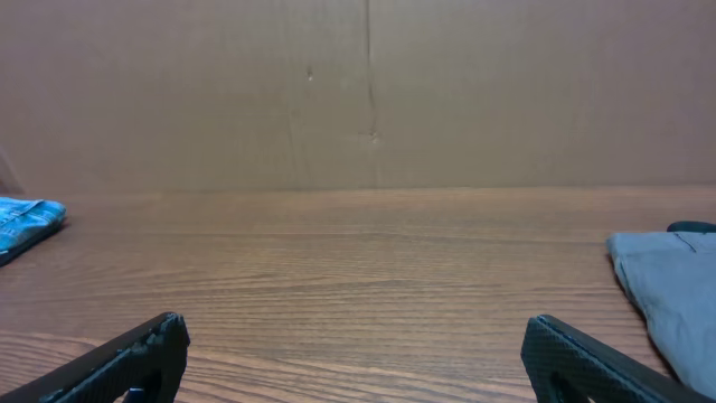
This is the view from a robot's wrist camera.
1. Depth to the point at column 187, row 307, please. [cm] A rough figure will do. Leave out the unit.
40
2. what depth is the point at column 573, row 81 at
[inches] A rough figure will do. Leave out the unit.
21
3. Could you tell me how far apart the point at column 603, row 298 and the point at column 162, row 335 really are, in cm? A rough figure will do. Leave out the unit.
40
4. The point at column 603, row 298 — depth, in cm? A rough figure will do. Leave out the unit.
35
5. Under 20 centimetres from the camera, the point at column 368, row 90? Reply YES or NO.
NO.
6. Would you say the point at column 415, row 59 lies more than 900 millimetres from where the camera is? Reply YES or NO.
NO.
